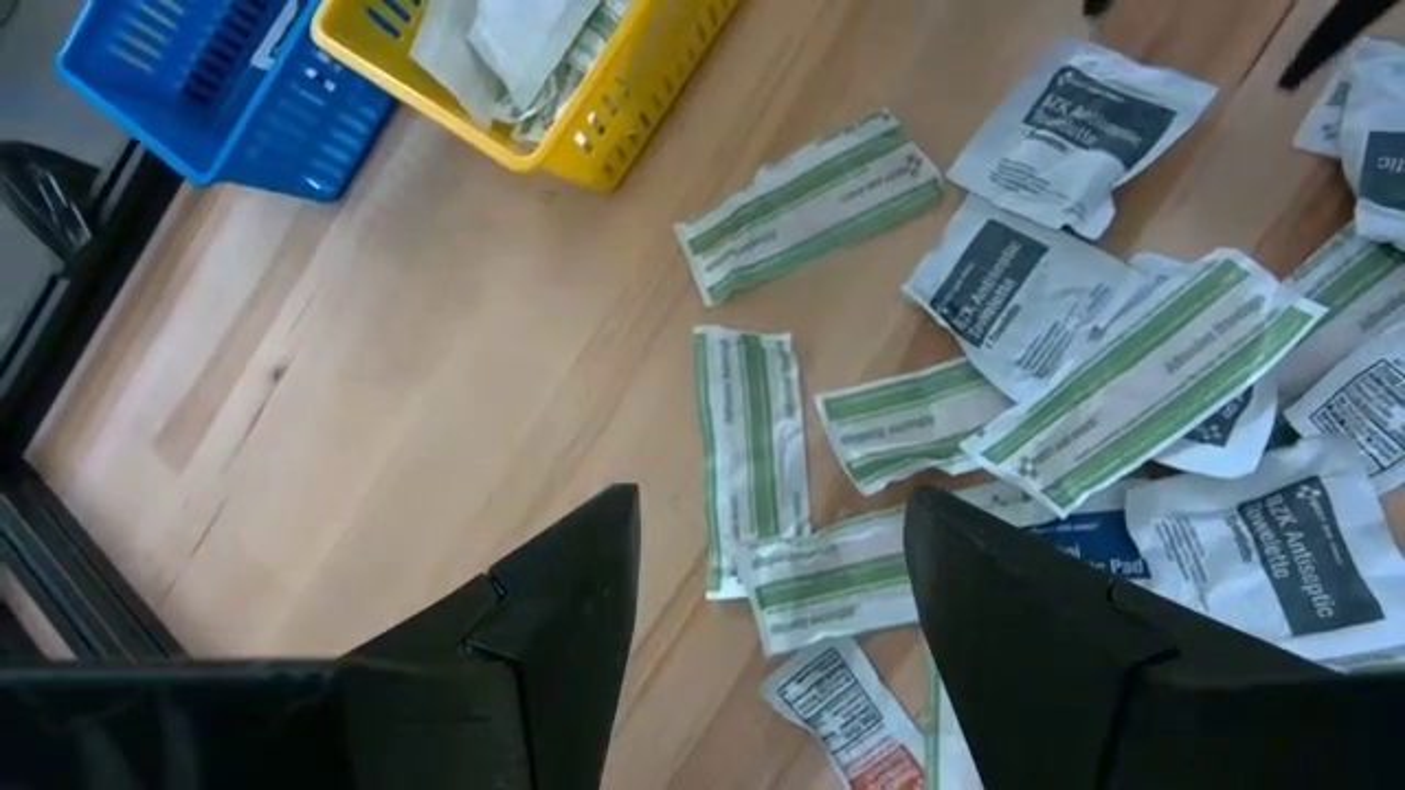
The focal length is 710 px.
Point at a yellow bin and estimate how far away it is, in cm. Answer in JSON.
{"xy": [622, 119], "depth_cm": 22.9}
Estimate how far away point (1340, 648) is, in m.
0.171
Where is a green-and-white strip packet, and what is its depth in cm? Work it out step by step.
Pixel: (857, 183)
Opposite edges: (689, 262), (921, 152)
Apparent span = √((921 - 689)² + (262 - 152)²) = 257 px
Real span ≈ 8.2 cm
Distance from the camera = focal length · real span / apparent span = 710 · 8.2 / 257 = 22.7 cm
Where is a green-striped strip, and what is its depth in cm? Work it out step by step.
Pixel: (1201, 292)
Opposite edges: (986, 457), (1237, 265)
Apparent span = √((1237 - 986)² + (457 - 265)²) = 316 px
Real span ≈ 8.2 cm
Distance from the camera = focal length · real span / apparent span = 710 · 8.2 / 316 = 18.4 cm
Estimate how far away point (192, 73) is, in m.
0.313
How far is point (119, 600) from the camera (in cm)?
30.0
